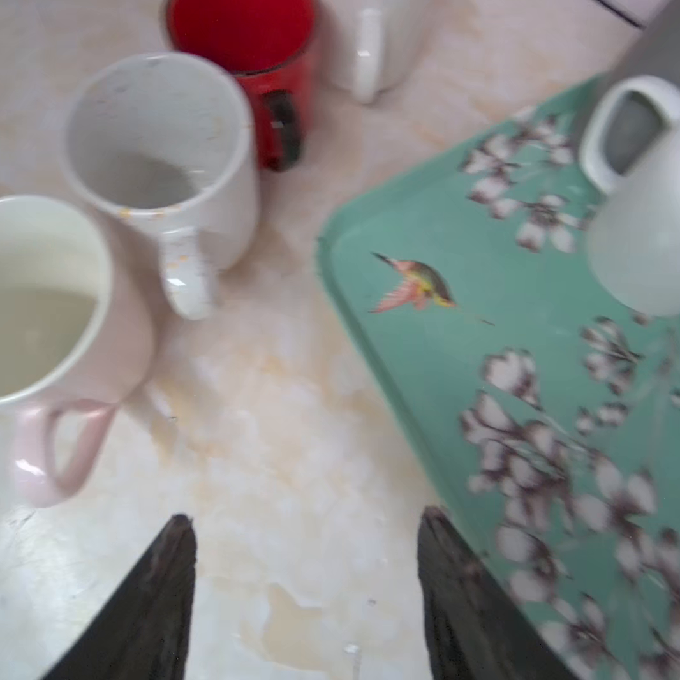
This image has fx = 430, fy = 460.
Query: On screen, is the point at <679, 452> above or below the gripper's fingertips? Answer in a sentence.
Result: The point at <679, 452> appears above the gripper's fingertips in the frame.
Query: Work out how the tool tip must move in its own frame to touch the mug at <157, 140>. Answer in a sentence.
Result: Shift 9.2 centimeters to the left, 5.0 centimeters up and 20.8 centimeters forward.
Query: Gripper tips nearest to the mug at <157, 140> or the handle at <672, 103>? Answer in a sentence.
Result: Of the two candidates, the mug at <157, 140> and the handle at <672, 103>, the one nearest the TCP is the mug.
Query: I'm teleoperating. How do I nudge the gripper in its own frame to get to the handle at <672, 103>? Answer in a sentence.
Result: Move 20.2 centimeters to the right, 7.0 centimeters up and 19.7 centimeters forward.
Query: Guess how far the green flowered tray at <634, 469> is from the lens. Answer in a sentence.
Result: From the viewpoint of this photo, the green flowered tray is 24.6 centimeters away.
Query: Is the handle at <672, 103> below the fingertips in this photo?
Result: No.
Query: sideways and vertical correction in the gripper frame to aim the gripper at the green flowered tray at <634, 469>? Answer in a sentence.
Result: The gripper should go 18.7 centimeters to the right and 10.6 centimeters down.
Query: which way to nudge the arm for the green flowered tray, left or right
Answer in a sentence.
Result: The lateral correction needed for the green flowered tray is to the right.
